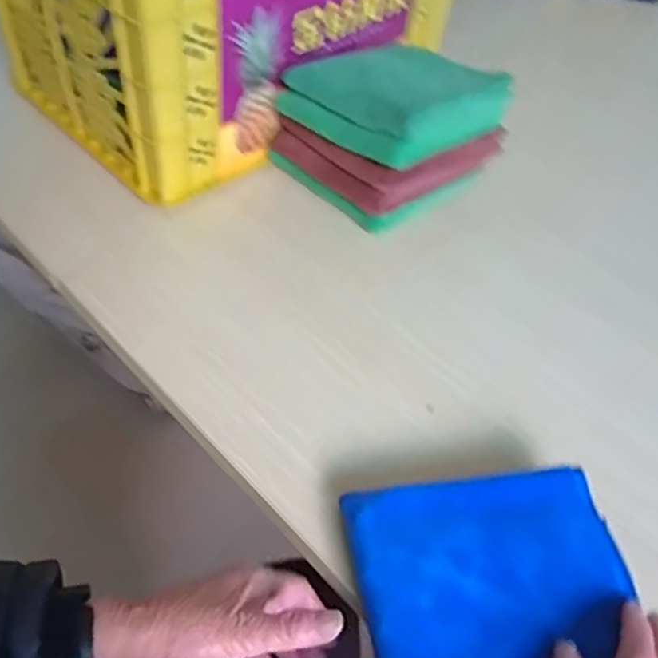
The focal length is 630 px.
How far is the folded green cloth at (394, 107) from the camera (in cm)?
62.5
